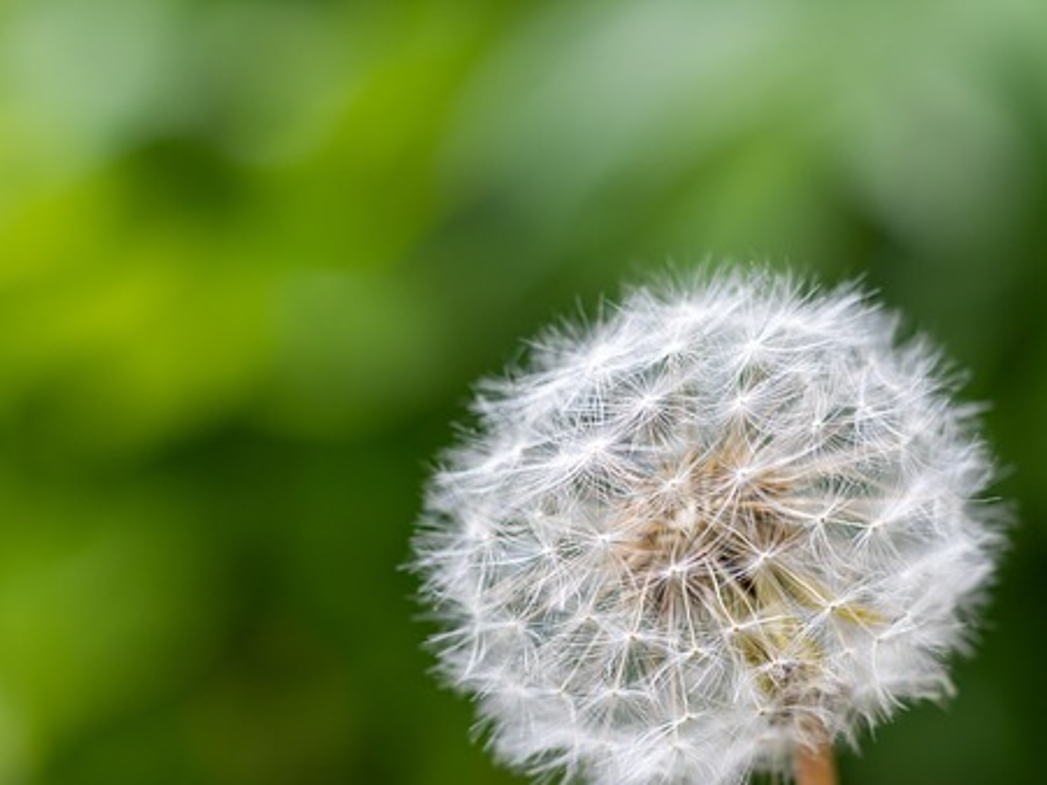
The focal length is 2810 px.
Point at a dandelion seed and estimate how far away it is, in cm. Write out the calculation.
Position in the image: (706, 542)
Endpoints: (456, 681), (966, 407)
Size in the image = sqrt((966 - 456)^2 + (681 - 407)^2) = 579 px
True size ≈ 4.4 cm
Depth = focal length * true size / size in the image = 2810 * 4.4 / 579 = 21.4 cm
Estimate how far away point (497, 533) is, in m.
0.22
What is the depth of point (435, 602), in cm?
22.7
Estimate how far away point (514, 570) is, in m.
0.22
